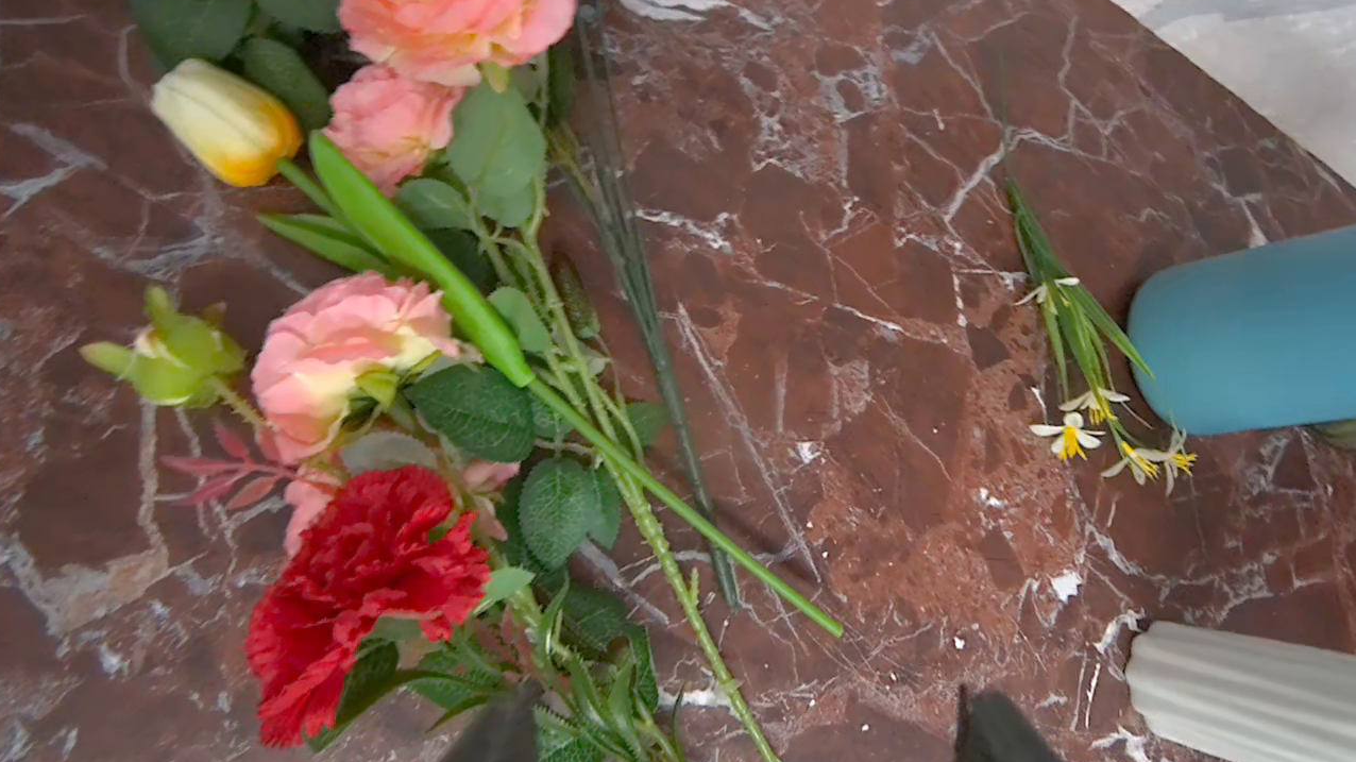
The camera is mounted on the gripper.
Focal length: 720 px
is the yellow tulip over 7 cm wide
no
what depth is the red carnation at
19.1 cm
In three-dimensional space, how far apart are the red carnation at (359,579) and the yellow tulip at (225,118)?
16.6 cm
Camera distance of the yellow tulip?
25.1 cm
